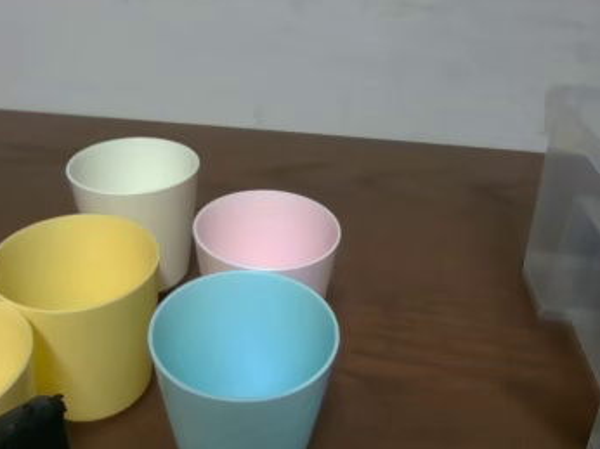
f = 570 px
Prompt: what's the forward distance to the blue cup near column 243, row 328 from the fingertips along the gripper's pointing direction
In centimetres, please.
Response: 15.2

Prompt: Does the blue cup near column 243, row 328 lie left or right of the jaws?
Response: left

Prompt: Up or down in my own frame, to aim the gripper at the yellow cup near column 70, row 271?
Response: down

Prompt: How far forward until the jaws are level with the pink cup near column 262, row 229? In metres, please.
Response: 0.228

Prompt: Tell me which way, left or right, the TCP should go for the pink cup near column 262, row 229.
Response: left

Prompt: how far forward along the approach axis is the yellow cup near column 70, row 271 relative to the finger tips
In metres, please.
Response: 0.184

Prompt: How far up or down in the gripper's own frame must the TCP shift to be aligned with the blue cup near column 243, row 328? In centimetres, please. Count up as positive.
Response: -9.3

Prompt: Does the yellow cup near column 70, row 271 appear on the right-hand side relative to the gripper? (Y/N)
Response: N

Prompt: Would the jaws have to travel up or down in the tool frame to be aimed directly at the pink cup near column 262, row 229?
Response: down

